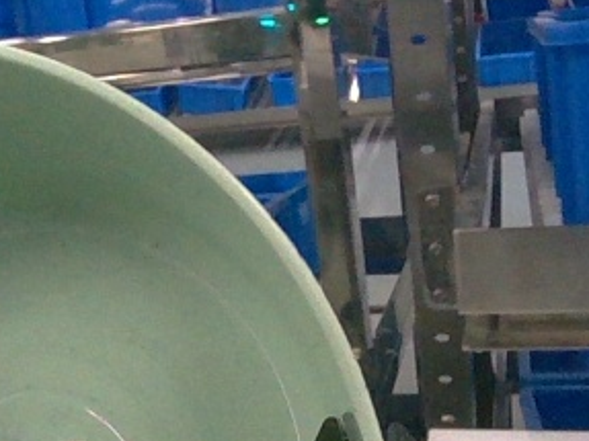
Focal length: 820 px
Under 60 cm from the camera, the surface at column 44, row 31?
Answer:
No.
How much distance separates the camera from the surface at column 243, row 394, in centimetres? Round it.
Answer:
11
Distance from the surface at column 442, row 247 to the surface at column 243, row 394, in centimetres? Round it.
Answer:
70
I want to know how far the surface at column 440, row 191 is from the camera. Give it in centimetres. Round it.
Answer:
79
Give me the range from the camera to the surface at column 206, row 374. Give it in centimetres. Round it.
Answer:
12
Give me the range from the camera to the surface at column 442, row 247. Give it in centimetres. Round it.
Answer:
80
Along the viewing direction, how far away is the surface at column 159, row 437, in centimetres? Round it.
Answer:
12
Can you tell how far the surface at column 403, row 140 is from the camera, in centimetres? Round it.
Answer:
77
